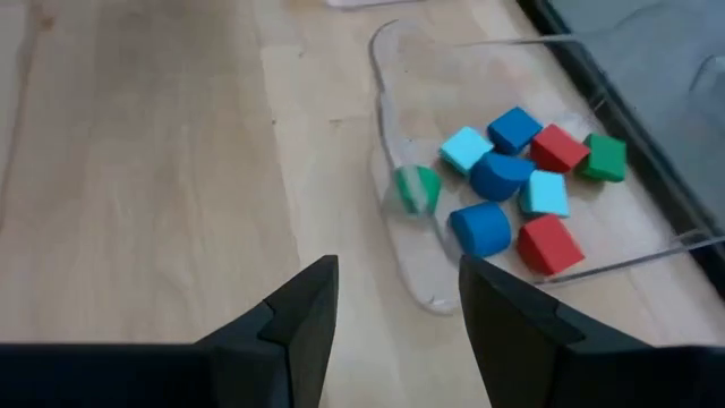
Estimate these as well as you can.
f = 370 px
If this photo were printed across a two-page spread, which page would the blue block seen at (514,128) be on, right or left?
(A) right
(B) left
A

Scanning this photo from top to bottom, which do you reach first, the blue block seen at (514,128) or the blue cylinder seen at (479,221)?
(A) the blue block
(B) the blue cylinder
A

